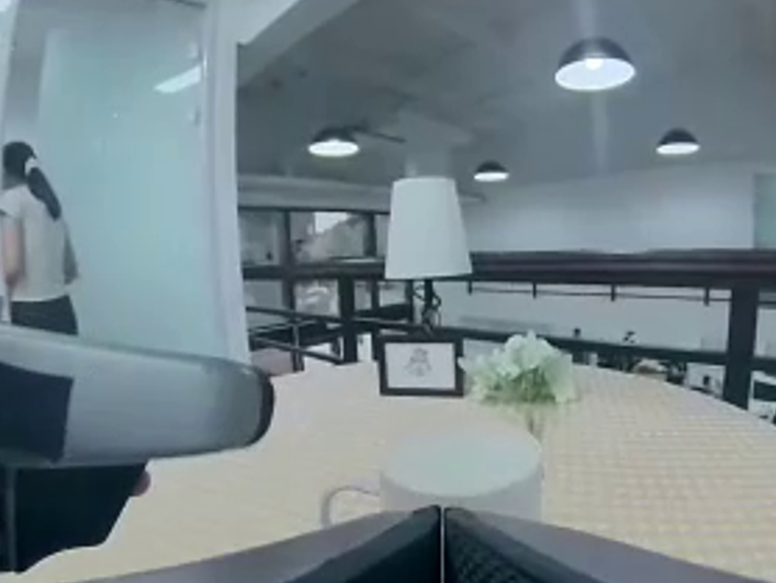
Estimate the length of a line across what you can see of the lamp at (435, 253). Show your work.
True size ≈ 13.4 cm
Edge pixels: (389, 253), (467, 253)
Size in pixels = 467 − 389 = 78 px
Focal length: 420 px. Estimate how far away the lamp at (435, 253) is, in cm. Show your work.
Distance from the camera = focal length × true size / size in pixels = 420 × 13.4 / 78 = 72.2 cm
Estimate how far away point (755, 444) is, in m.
0.456
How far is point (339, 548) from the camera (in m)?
0.085
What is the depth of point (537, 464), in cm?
18.5
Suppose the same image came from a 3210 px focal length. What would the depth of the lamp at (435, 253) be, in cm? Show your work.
Distance from the camera = focal length × true size / size in pixels = 3210 × 13.4 / 78 = 551.5 cm
